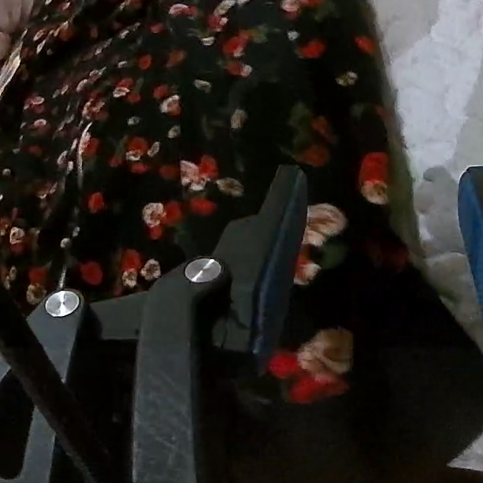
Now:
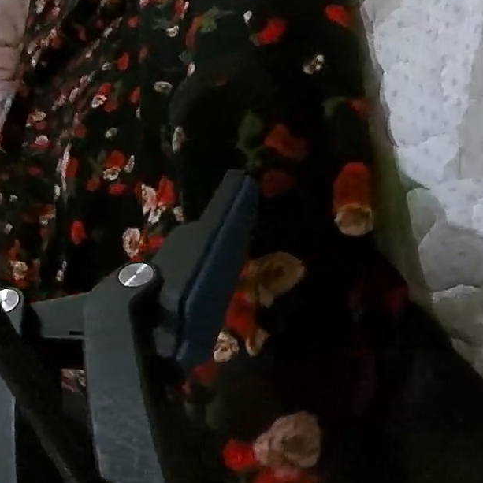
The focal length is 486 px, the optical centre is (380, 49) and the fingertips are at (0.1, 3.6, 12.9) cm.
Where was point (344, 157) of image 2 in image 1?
[369, 147]
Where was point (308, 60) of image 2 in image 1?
[342, 75]
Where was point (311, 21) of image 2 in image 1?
[345, 46]
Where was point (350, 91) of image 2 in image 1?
[373, 100]
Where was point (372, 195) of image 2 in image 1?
[388, 178]
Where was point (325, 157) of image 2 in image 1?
[352, 146]
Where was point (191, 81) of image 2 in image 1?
[250, 76]
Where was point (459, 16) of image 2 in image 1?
[462, 58]
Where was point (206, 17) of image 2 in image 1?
[254, 31]
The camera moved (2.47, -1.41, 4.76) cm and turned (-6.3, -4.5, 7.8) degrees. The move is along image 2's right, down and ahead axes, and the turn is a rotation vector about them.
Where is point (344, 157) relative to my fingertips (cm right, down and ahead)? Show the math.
In image 1: (369, 147)
Lens distortion: small
Without the rotation = (369, 147) rotated by (6.3, 4.5, -7.8) degrees = (417, 91)
Parallax in x = 417 - 344 = 73 px
Pixels from centre = 417 - 380 = 37 px
Depth = (focal length × move right - pixels from centre × move ahead) / parallax = (486 × 2.47 - 37 × 4.76) / 73 = (1200.42 - 176.12) / 73 = 1024.3 / 73 = 14.0 cm
Right of the camera = (x - centre x) × depth / focal length = (344 - 380) × 14.0 / 486 = -1.0 cm
Down from the camera = (y - centre y) × depth / focal length = (157 - 49) × 14.0 / 486 = 3.1 cm
From the fingertips = (right, down, depth) - fingertips = (-1.0, 3.1, 14.0) - (0.1, 3.6, 12.9) = (-1.1, -0.5, 1.1) cm
Between the fingers? maybe
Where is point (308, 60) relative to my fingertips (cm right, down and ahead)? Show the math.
In image 1: (342, 75)
Lens distortion: small
Without the rotation = (342, 75) rotated by (6.3, 4.5, -7.8) degrees = (380, 24)
Parallax in x = 380 - 308 = 72 px
Pixels from centre = 380 - 380 = 0 px
Depth = (focal length × move right - pixels from centre × move ahead) / parallax = (486 × 2.47 - 0 × 4.76) / 72 = (1200.42 - 0) / 72 = 1200.42 / 72 = 16.7 cm
Right of the camera = (x - centre x) × depth / focal length = (308 - 380) × 16.7 / 486 = -2.5 cm
Down from the camera = (y - centre y) × depth / focal length = (60 - 49) × 16.7 / 486 = 0.4 cm
From the fingertips = (right, down, depth) - fingertips = (-2.5, 0.4, 16.7) - (0.1, 3.6, 12.9) = (-2.6, -3.2, 3.8) cm
Between the fingers? no
